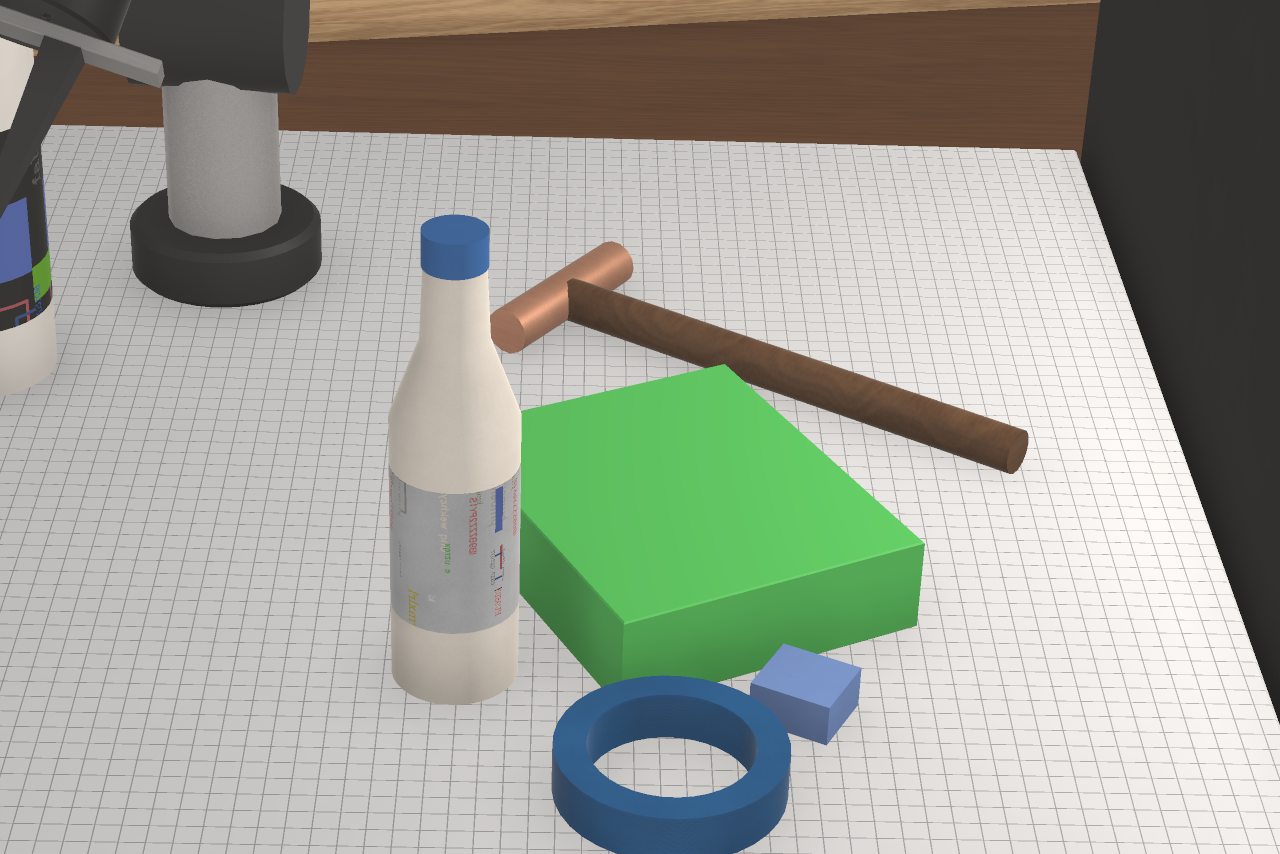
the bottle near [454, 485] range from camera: 1.3 m
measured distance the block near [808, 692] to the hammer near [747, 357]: 0.3 m
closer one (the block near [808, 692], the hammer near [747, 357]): the block
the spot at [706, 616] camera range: 1.3 m
